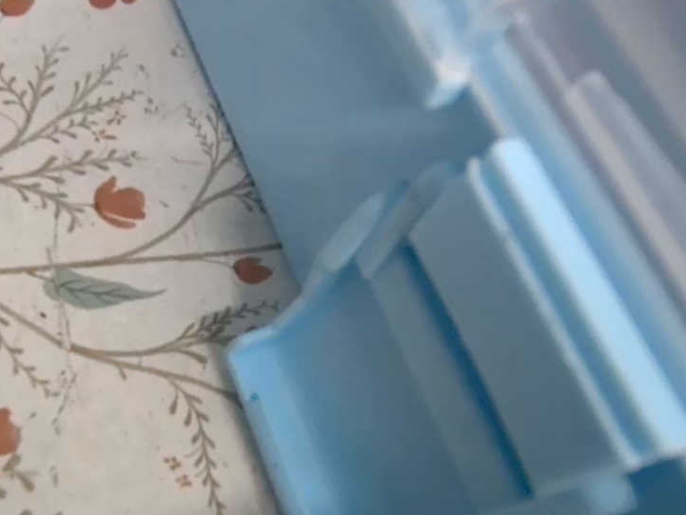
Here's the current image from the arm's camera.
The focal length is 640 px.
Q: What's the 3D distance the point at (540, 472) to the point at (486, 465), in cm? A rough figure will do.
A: Around 1 cm.
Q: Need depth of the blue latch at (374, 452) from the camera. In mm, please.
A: Around 100 mm.
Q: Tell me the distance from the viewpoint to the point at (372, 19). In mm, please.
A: Around 90 mm.
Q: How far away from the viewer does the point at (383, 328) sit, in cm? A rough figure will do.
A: Around 9 cm.
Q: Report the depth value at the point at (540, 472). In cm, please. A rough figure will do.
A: Around 7 cm.
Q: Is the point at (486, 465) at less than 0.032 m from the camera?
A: No.
